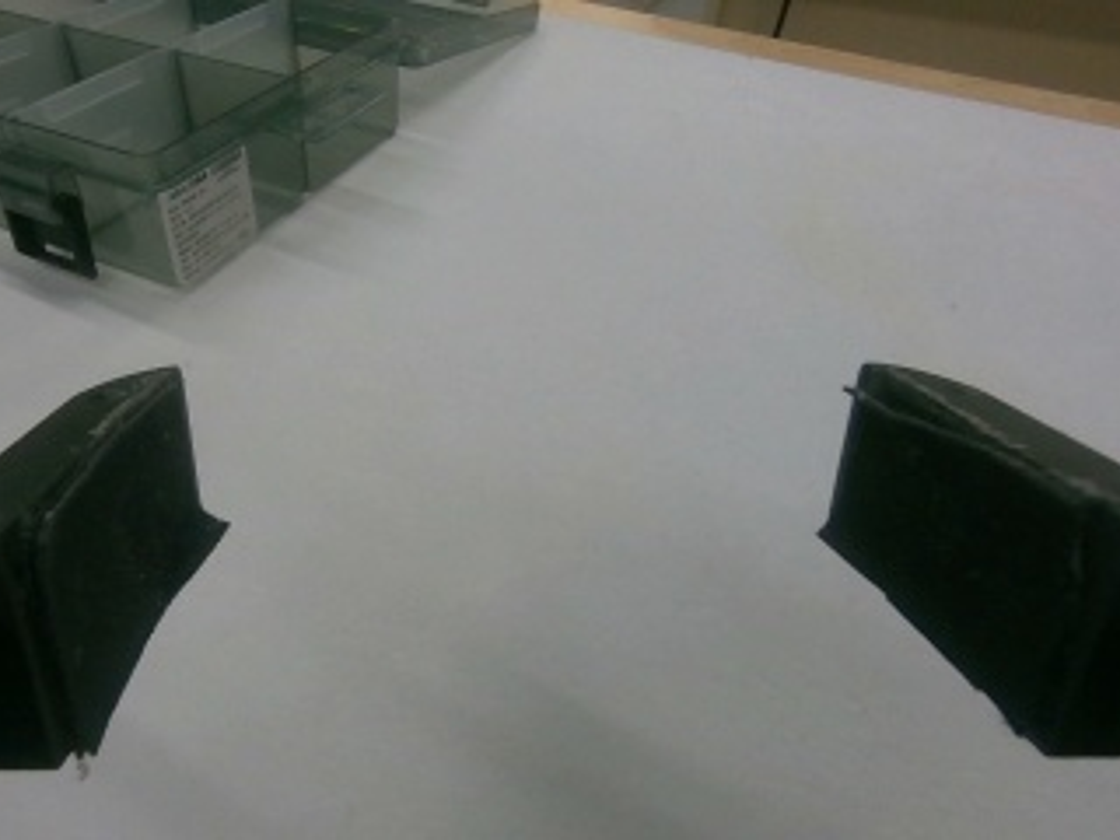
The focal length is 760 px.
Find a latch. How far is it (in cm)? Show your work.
Position in the image: (36, 190)
Opposite edges: (25, 154), (57, 265)
Apparent size = √((57 − 25)² + (265 − 154)²) = 116 px
True size ≈ 3.1 cm
Distance from the camera = focal length × true size ÷ apparent size = 760 × 3.1 ÷ 116 = 20.3 cm
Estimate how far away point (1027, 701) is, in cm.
7.2
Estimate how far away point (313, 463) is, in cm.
17.5
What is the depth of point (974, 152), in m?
0.297
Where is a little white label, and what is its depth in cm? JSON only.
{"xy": [208, 204], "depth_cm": 21.1}
